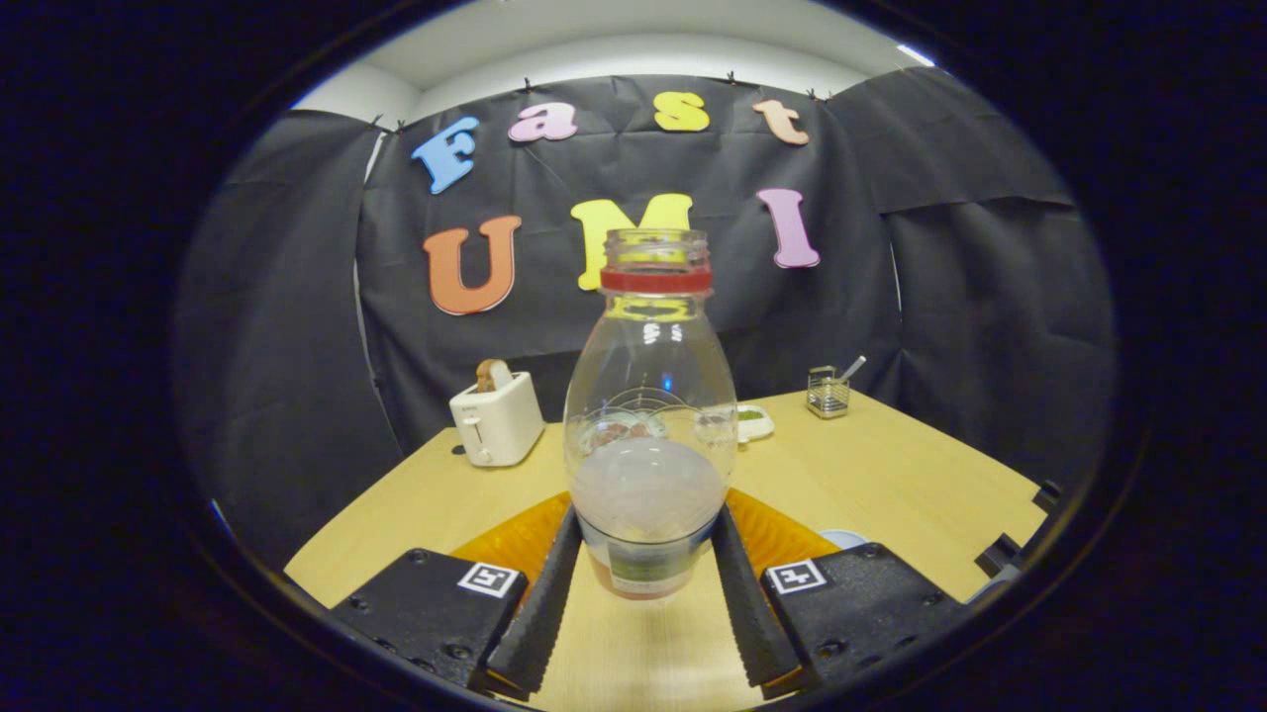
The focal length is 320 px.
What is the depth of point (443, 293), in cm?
82.3
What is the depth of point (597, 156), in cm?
83.2
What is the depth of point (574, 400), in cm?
9.9
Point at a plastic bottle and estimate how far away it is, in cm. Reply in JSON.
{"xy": [648, 411], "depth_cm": 8.9}
